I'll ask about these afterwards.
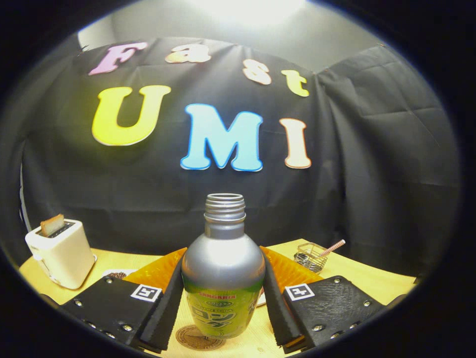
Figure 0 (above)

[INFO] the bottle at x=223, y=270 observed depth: 3.4 inches
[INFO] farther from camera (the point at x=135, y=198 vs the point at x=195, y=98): the point at x=195, y=98
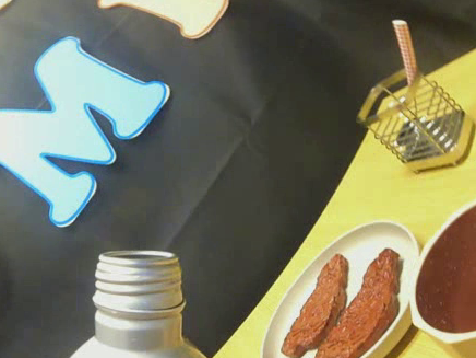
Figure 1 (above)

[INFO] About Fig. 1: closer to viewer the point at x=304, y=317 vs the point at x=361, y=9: the point at x=304, y=317
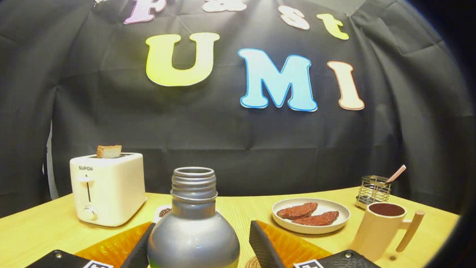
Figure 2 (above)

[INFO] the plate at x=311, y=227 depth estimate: 11.9 inches
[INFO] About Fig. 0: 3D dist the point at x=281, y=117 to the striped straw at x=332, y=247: 26.8 inches
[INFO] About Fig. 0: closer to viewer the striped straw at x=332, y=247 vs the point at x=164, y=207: the striped straw at x=332, y=247
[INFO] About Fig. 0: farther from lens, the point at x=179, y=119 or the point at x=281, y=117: the point at x=281, y=117
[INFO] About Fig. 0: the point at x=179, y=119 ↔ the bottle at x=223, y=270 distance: 24.1 inches
